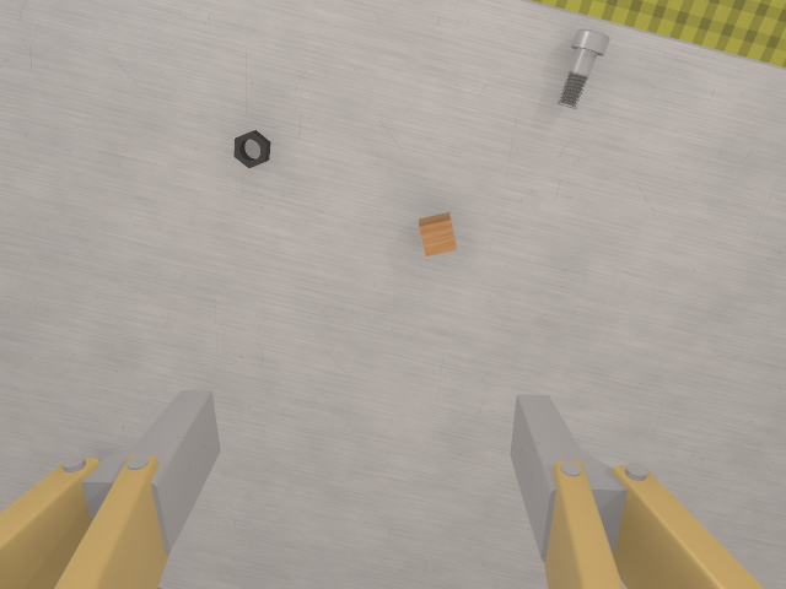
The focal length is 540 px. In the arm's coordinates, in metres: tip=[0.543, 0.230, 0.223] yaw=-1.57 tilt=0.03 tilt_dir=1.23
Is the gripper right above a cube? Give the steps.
Cube: at (437, 234)
Spot straight below the gripper: (399, 204)
Error right in the picture ≈ 0.032 m
Error up in the picture ≈ -0.019 m
Picture right, in the arm's axes = (cos(yaw), sin(yaw)) = (cos(-1.57), sin(-1.57)) = (0.001, -1.000)
Picture up, in the arm's axes = (-sin(yaw), cos(yaw)) = (1.000, 0.001)
Move = error right × picture right + error up × picture up = 0.032 × (0.001, -1.000) + (-0.019) × (1.000, 0.001) = (-0.019, -0.032) m
Target = tip + move = (0.543, 0.230) + (-0.019, -0.032) = (0.524, 0.198) m
Length of the move = √((-0.019)² + (-0.032)²) = 0.037 m
Lined up (within 0.02 m)? 0.037 ≥ 0.02, so no
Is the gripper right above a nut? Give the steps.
Nut: at (242, 152)
Spot straight below the gripper: (399, 204)
Error right in the picture ≈ -0.129 m
Error up in the picture ≈ 0.043 m
Picture right, in the arm's axes = (cos(yaw), sin(yaw)) = (cos(-1.57), sin(-1.57)) = (0.001, -1.000)
Picture up, in the arm's axes = (-sin(yaw), cos(yaw)) = (1.000, 0.001)
Move = error right × picture right + error up × picture up = -0.129 × (0.001, -1.000) + 0.043 × (1.000, 0.001) = (0.043, 0.129) m
Target = tip + move = (0.543, 0.230) + (0.043, 0.129) = (0.586, 0.359) m
Length of the move = √(0.043² + 0.129²) = 0.136 m
Lined up (within 0.02 m)? 0.136 ≥ 0.02, so no
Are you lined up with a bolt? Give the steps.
Bolt: at (582, 63)
Spot straight below the gripper: (399, 204)
Error right in the picture ≈ 0.134 m
Error up in the picture ≈ 0.111 m
Picture right, in the arm's axes = (cos(yaw), sin(yaw)) = (cos(-1.57), sin(-1.57)) = (0.001, -1.000)
Picture up, in the arm's axes = (-sin(yaw), cos(yaw)) = (1.000, 0.001)
Move = error right × picture right + error up × picture up = 0.134 × (0.001, -1.000) + 0.111 × (1.000, 0.001) = (0.111, -0.134) m
Target = tip + move = (0.543, 0.230) + (0.111, -0.134) = (0.654, 0.096) m
Length of the move = √(0.111² + (-0.134)²) = 0.174 m
Lined up (within 0.02 m)? 0.174 ≥ 0.02, so no
